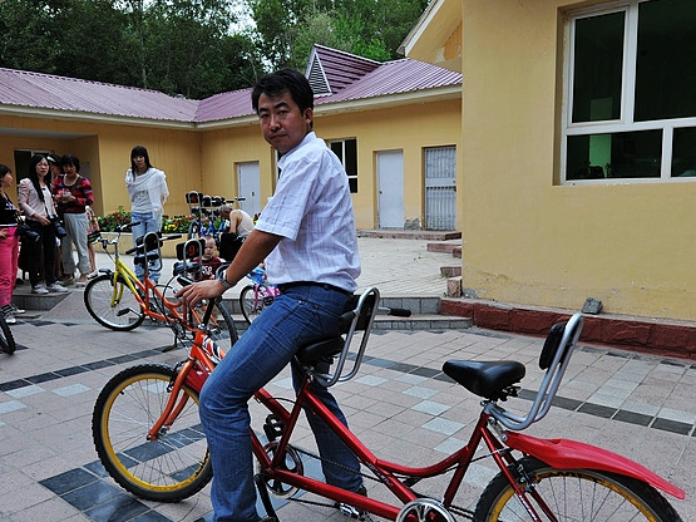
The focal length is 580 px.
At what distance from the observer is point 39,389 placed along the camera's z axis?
4267mm

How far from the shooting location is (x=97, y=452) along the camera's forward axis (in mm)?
2944

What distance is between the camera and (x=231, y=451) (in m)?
2.11

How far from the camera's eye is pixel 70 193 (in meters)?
7.57

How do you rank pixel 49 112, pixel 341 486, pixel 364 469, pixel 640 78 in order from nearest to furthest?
pixel 341 486
pixel 364 469
pixel 640 78
pixel 49 112

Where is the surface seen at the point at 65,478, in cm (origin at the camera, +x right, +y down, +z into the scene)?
(-144, 111, 295)

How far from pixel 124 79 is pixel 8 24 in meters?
5.84

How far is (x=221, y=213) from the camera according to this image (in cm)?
1001

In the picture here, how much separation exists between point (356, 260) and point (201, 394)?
775 mm

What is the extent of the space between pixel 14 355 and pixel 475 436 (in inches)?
185

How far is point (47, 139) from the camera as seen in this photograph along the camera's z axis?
1660cm

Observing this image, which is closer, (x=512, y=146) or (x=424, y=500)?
(x=424, y=500)

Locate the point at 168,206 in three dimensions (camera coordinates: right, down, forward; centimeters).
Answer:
(-547, -167, 1766)

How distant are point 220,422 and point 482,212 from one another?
14.1 ft

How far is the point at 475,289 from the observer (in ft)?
19.7

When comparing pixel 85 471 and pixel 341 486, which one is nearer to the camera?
pixel 341 486

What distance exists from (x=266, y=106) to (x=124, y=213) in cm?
1462

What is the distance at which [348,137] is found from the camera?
1538 cm

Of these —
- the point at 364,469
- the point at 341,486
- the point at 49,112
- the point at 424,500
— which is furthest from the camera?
the point at 49,112

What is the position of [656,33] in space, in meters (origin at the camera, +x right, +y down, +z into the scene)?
(2.66, -1.96, 4.95)

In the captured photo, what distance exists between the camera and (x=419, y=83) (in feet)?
45.0

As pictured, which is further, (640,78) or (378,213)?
(378,213)

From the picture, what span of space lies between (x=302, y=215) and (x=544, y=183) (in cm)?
394
